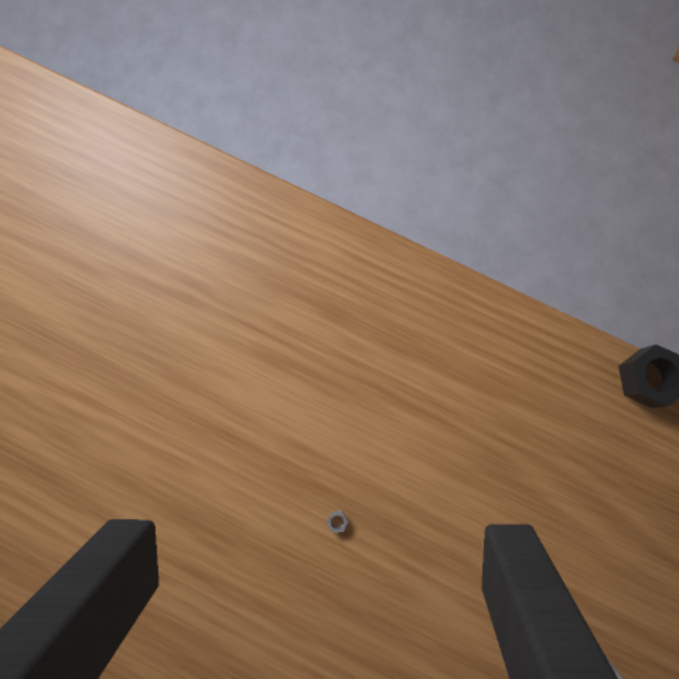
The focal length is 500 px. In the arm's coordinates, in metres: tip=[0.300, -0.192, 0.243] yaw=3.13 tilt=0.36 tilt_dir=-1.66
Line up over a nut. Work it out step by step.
Nut: pixel (331, 526)
Spot straight below the gripper: (349, 465)
Offset right in the picture ≈ -0.011 m
Offset up in the picture ≈ -0.040 m
Picture right, in the arm's axes = (cos(yaw), sin(yaw)) = (cos(3.13), sin(3.13)) = (-1.000, 0.012)
Picture up, in the arm's axes = (-sin(yaw), cos(yaw)) = (-0.012, -1.000)
Move = offset right × picture right + offset up × picture up = -0.011 × (-1.000, 0.012) + (-0.040) × (-0.012, -1.000) = (0.011, 0.040) m
Target = tip + move = (0.300, -0.192) + (0.011, 0.040) = (0.311, -0.152) m
Length of the move = √(0.011² + 0.040²) = 0.041 m
Lined up before moving (within 0.02 m)? 0.041 ≥ 0.02, so no
